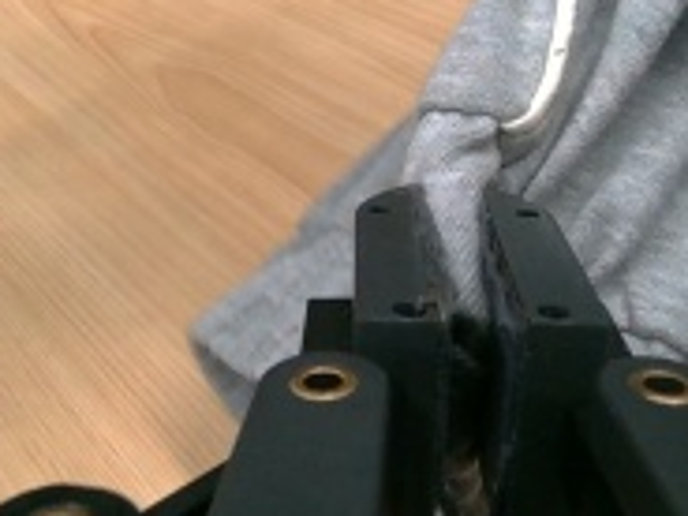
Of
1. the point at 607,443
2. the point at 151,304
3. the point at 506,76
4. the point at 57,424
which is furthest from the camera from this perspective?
the point at 151,304

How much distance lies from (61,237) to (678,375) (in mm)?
248

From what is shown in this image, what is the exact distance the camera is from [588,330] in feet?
0.25

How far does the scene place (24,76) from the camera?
0.36m

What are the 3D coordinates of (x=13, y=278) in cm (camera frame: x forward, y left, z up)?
(27.6, 11.0, -0.7)

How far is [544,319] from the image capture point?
77mm

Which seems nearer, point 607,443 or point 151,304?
point 607,443

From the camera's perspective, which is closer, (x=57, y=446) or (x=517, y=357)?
(x=517, y=357)

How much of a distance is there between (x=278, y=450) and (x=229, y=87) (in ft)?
0.90

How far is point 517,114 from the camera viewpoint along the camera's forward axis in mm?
134

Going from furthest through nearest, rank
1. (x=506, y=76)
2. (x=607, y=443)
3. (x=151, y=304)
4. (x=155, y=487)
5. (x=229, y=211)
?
(x=229, y=211), (x=151, y=304), (x=155, y=487), (x=506, y=76), (x=607, y=443)

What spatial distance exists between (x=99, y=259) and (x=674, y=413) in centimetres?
23.3

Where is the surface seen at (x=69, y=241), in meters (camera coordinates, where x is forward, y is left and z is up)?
(0.282, 0.093, 0.006)

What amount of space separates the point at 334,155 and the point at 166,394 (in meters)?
0.10

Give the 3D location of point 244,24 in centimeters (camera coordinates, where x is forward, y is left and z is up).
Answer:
(35.2, 4.2, 10.2)

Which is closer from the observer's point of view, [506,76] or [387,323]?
[387,323]

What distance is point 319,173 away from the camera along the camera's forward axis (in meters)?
0.28

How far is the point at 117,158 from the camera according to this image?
30.8cm

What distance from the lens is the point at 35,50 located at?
1.229ft

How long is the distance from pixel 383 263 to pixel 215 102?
242 mm

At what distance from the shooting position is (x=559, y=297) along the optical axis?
3.19 inches

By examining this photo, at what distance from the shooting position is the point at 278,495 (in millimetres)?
59

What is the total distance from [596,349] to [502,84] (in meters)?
0.07
